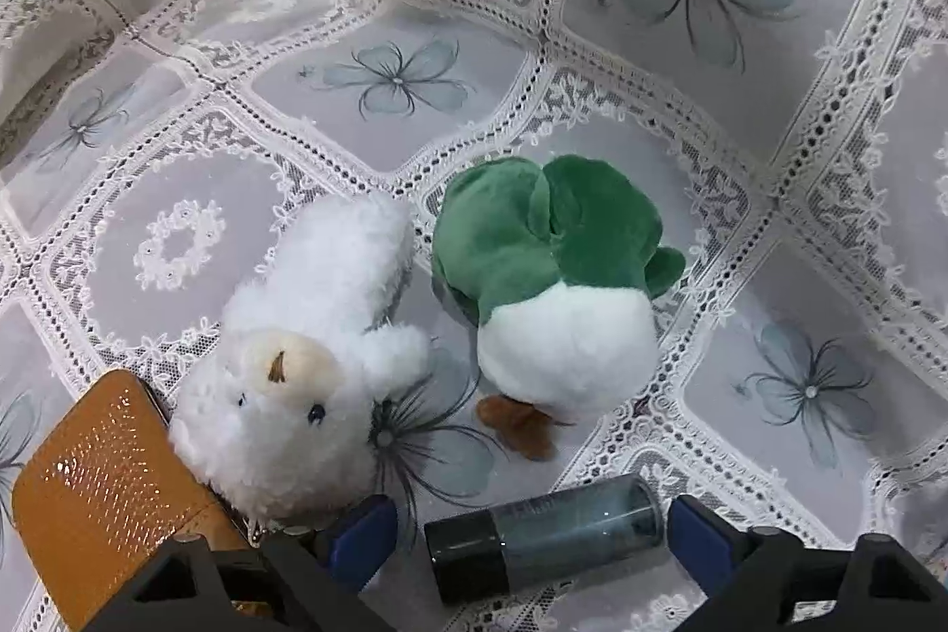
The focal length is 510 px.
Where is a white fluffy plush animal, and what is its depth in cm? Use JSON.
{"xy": [273, 415], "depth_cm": 11.1}
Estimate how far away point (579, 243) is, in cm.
13.6
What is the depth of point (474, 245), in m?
0.137
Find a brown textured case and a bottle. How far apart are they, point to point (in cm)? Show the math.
Brown textured case: pixel (134, 480), depth: about 11.3 cm
Bottle: pixel (499, 550), depth: about 13.2 cm
Offset across the image: about 11.1 cm
Depth offset = 13.2 - 11.3 = 1.9 cm
Straight-line distance = sqrt(offset across the image^2 + depth offset^2) = sqrt(11.1^2 + 1.9^2) = 11.3 cm
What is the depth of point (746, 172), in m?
0.161
